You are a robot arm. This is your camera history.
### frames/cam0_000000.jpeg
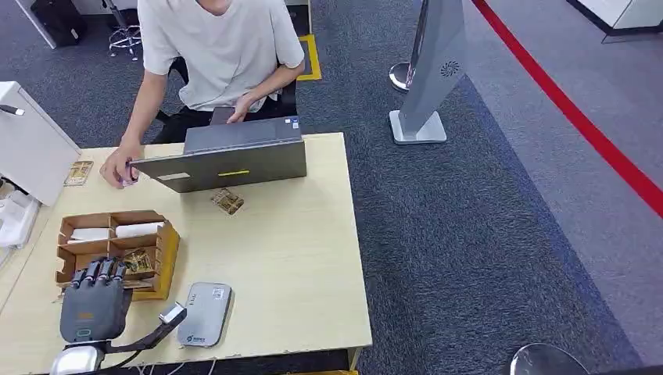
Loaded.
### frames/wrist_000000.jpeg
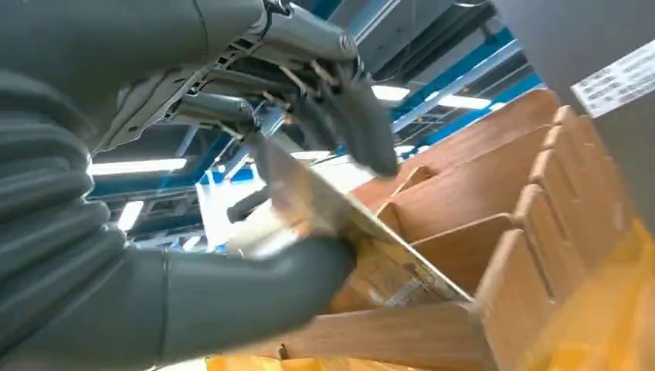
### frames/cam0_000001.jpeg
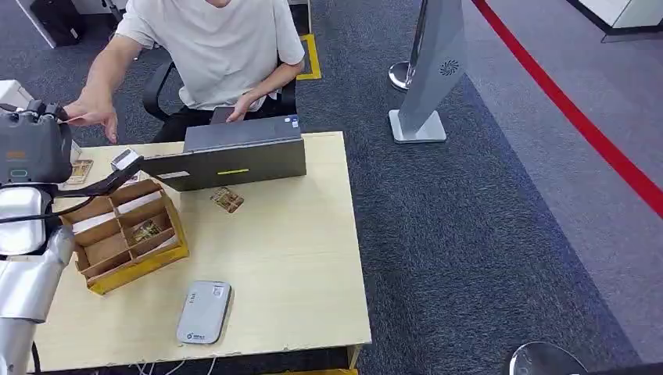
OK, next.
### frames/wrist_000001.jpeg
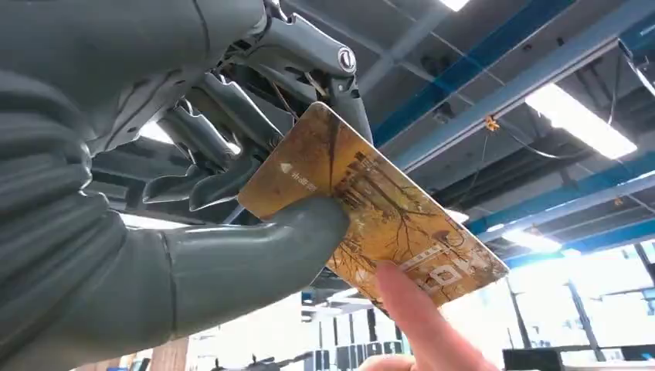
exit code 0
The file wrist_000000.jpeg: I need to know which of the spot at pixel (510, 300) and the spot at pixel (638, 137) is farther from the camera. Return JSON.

{"value": "spot at pixel (638, 137)"}

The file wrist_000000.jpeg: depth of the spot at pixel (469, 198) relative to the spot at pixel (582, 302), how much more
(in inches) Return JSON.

{"value_in": 3.1}

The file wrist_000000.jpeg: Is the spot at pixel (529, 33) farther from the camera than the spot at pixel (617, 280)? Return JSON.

{"value": true}

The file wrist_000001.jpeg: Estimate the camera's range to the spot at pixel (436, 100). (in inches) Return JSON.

{"value_in": 90.4}

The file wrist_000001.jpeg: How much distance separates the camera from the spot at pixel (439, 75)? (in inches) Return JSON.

{"value_in": 90.2}

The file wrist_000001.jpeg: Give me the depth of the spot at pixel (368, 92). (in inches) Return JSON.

{"value_in": 97.2}

